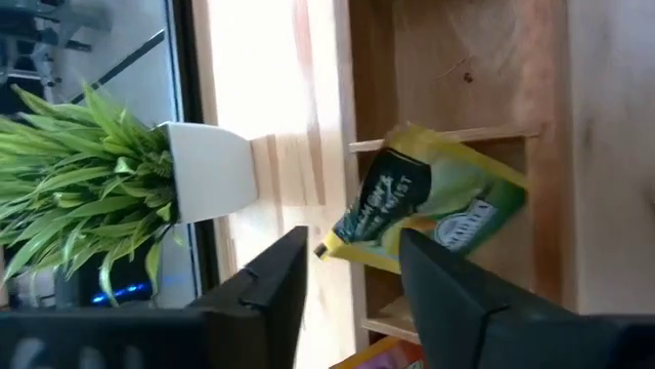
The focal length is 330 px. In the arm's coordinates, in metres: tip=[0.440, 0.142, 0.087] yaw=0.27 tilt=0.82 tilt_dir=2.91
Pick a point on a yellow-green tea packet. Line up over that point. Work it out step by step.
Yellow-green tea packet: at (430, 209)
Where the gripper would land: (385, 240)
Error right in the image: about 0.010 m
Error up in the image: about 0.011 m
Image right, in the arm's axes = (cos(yaw), sin(yaw)) = (cos(0.27), sin(0.27)) = (0.964, 0.267)
Image up, in the arm's axes = (-sin(yaw), cos(yaw)) = (-0.267, 0.964)
Move = error right * image right + error up * image up = 0.010 * (0.964, 0.267) + 0.011 * (-0.267, 0.964) = (0.007, 0.013) m
Target = tip + move = (0.440, 0.142) + (0.007, 0.013) = (0.447, 0.155) m
Distance to move = sqrt(0.007^2 + 0.013^2) = 0.015 m
Lined up already (within 0.02 m)? 0.015 < 0.02, so yes
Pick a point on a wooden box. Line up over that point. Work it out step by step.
Wooden box: at (462, 92)
Where the gripper would land: (385, 240)
Error right in the image: about 0.009 m
Error up in the image: about 0.062 m
Image right, in the arm's axes = (cos(yaw), sin(yaw)) = (cos(0.27), sin(0.27)) = (0.964, 0.267)
Image up, in the arm's axes = (-sin(yaw), cos(yaw)) = (-0.267, 0.964)
Move = error right * image right + error up * image up = 0.009 * (0.964, 0.267) + 0.062 * (-0.267, 0.964) = (-0.008, 0.062) m
Target = tip + move = (0.440, 0.142) + (-0.008, 0.062) = (0.432, 0.204) m
Distance to move = sqrt((-0.008)^2 + 0.062^2) = 0.063 m
Lined up already (within 0.02 m)? 0.063 >= 0.02, so no
